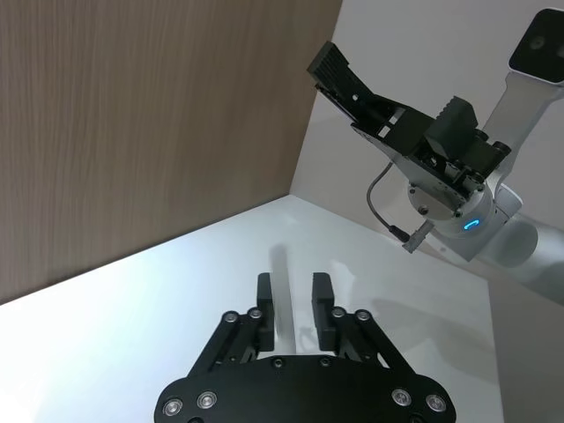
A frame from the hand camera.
Q1. How far off is the surface at (115, 227) from whoever took this picture? Reply in plain English.
A1. Looks like 18.0 inches.

Q2. Of the surface at (104, 389) and the surface at (544, 97), which sits deeper in the scene? Reply in plain English.
A2. It's the surface at (104, 389).

Q3. Find the depth of the surface at (181, 84). Reply in plain English.
A3. Somewhere near 17.8 inches.

Q4. Work out how far the surface at (18, 51) is from the camera's viewpoint. Reply in plain English.
A4. It's roughly 11.2 inches from the lens.

Q5. i need the depth for the surface at (448, 340)
Reply in plain English.
A5. Estimated at 20.1 inches.

Q6. What is the distance between the camera and the surface at (508, 85)? Reply in plain English.
A6. The camera is 10.3 inches from the surface at (508, 85).

Q7. I want to know how far the surface at (544, 97) is from the surface at (508, 85). Reply in plain English.
A7. Just about 1.0 inches.

